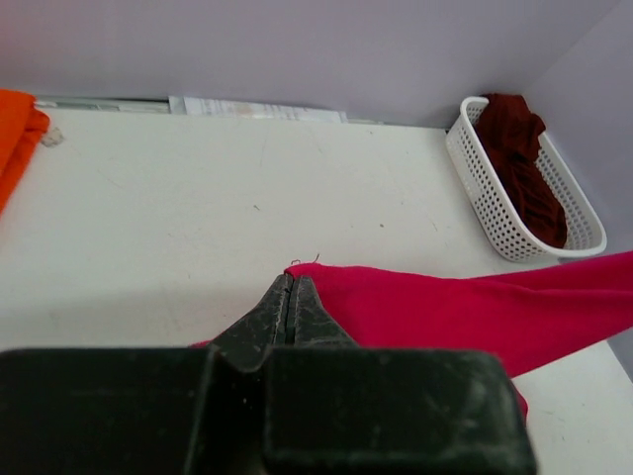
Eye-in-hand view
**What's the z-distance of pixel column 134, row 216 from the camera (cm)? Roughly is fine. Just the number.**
47

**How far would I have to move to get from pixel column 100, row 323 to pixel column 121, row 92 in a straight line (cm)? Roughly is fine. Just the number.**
35

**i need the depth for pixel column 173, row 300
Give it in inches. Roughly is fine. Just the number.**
17

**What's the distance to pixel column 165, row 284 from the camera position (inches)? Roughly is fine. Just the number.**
18

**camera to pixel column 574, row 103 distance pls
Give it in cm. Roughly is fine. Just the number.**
77

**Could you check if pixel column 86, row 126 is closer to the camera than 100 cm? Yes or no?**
Yes.

